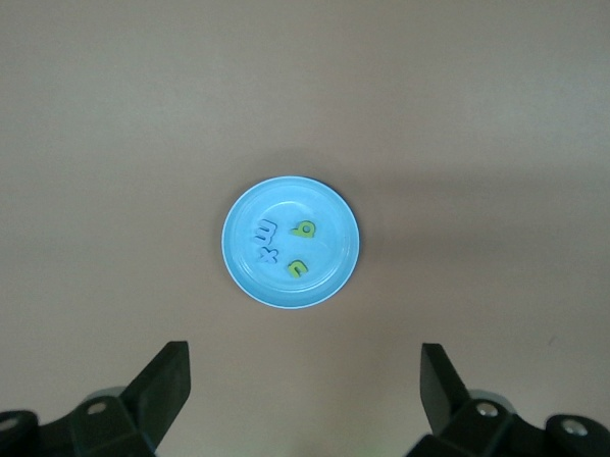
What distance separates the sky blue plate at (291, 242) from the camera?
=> 23.5 inches
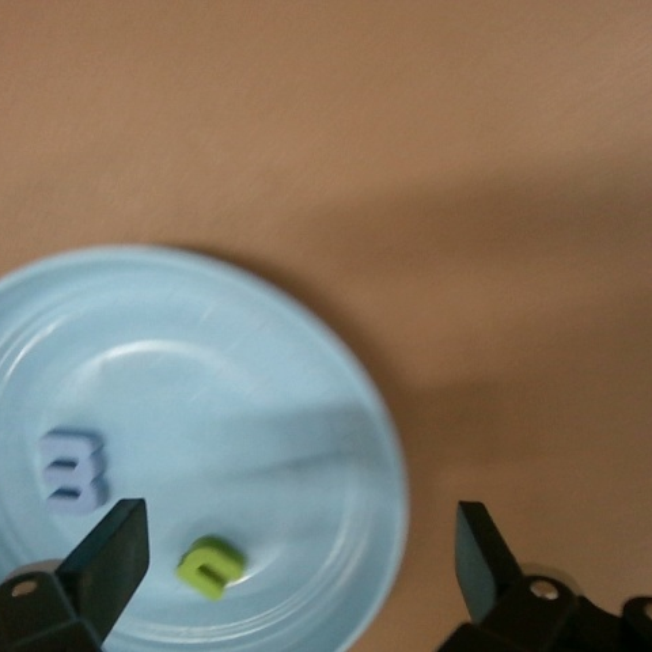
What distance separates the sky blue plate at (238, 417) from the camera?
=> 8.5 inches
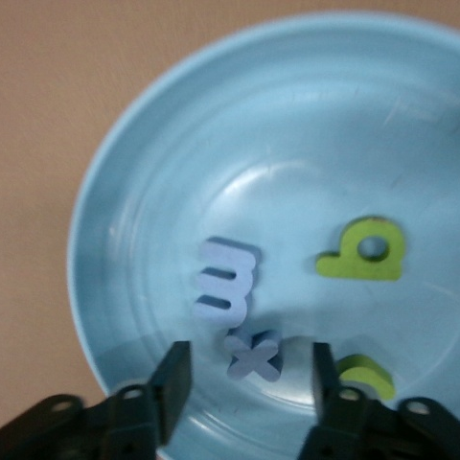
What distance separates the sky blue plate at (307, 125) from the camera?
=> 5.4 inches
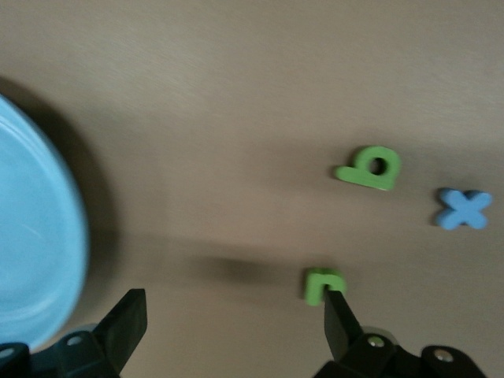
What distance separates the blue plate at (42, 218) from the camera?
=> 8.0 inches
